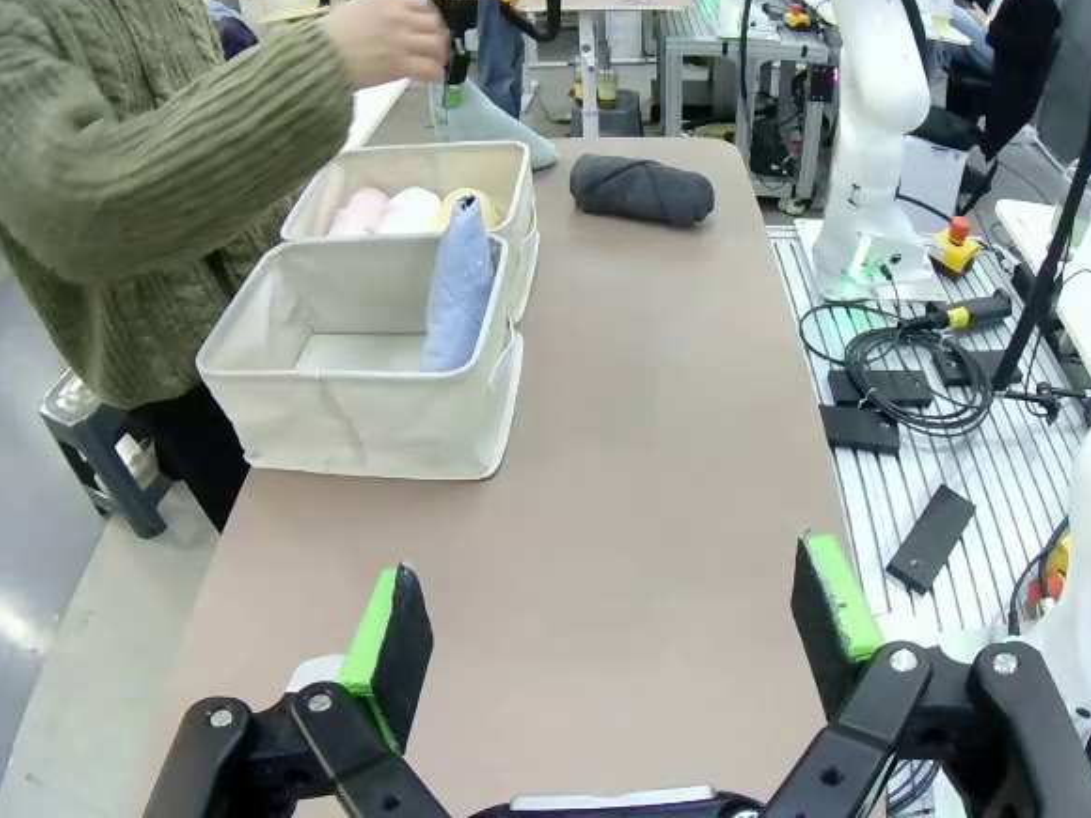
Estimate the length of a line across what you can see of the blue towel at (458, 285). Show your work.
Real span ≈ 5.5 cm
Edge pixels: (433, 281), (489, 291)
Span in the image = √((489 − 433)² + (291 − 281)²) = 57 px
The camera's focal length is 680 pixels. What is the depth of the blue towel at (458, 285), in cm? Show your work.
Distance from the camera = focal length × real span ÷ span in the image = 680 × 5.5 ÷ 57 = 65.6 cm
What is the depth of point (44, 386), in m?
2.213
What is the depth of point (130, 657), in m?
1.387
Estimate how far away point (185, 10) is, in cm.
62.2
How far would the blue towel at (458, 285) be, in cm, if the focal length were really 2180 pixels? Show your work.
Distance from the camera = focal length × real span ÷ span in the image = 2180 × 5.5 ÷ 57 = 210.4 cm
